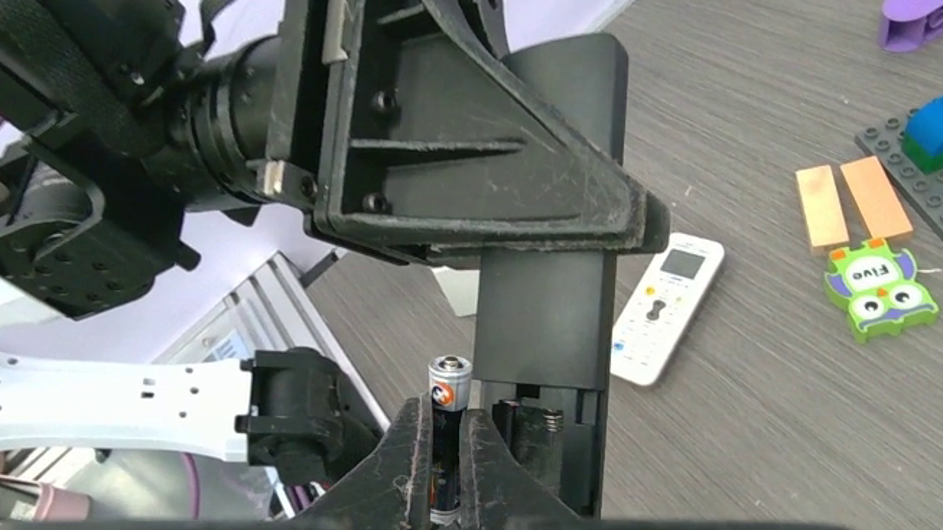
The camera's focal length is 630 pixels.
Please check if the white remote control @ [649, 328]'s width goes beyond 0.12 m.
No
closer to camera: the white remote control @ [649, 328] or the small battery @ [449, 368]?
The small battery
